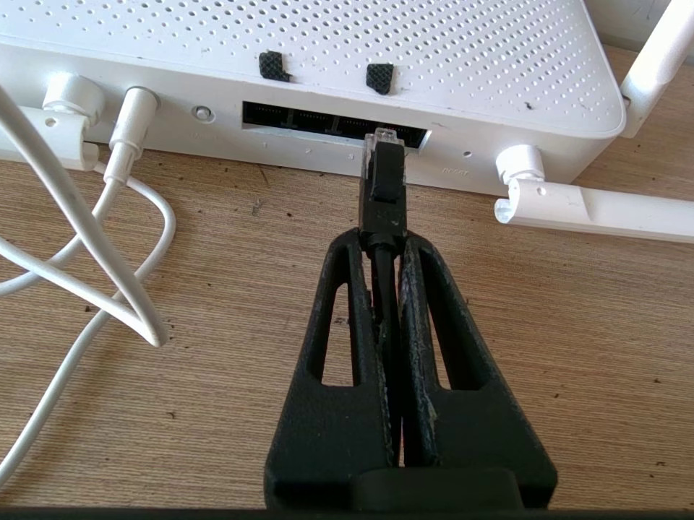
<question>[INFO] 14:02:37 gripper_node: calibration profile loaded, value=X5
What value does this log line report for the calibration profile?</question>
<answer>X5</answer>
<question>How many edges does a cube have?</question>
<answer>12 edges</answer>
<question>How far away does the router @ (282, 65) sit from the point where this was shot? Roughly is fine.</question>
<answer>Around 13 centimetres.</answer>
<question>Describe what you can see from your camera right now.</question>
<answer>My black gripper is holding a cable connector up to the row of ports on the back of a white router. The router has a perforated top and white antennas, and it sits on a brown wood-grain surface with some dark specks on it. White cables loop across the left side.</answer>
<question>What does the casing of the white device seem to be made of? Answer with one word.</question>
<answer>Plastic</answer>
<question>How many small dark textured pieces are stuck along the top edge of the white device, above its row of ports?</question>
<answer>There are two of them.</answer>
